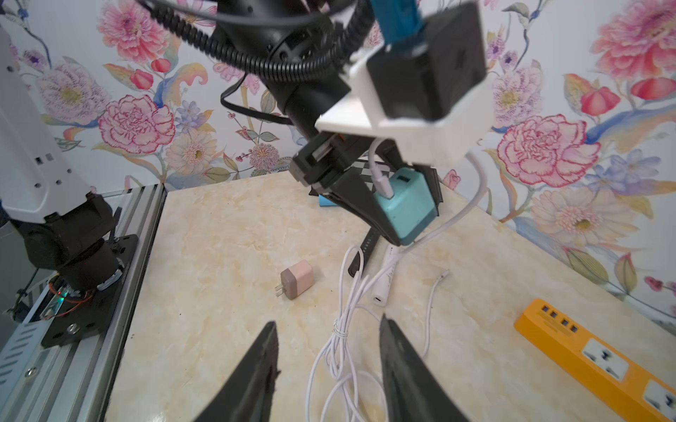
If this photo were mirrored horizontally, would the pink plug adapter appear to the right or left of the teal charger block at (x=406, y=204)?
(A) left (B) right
B
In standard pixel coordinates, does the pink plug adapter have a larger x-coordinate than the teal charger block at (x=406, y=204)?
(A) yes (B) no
B
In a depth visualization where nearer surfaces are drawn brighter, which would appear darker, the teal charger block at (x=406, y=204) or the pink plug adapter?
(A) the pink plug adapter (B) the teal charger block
A
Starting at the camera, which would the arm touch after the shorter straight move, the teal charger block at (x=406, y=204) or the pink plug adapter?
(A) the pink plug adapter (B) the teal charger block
B
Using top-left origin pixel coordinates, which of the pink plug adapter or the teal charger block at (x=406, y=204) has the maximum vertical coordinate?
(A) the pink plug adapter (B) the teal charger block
A
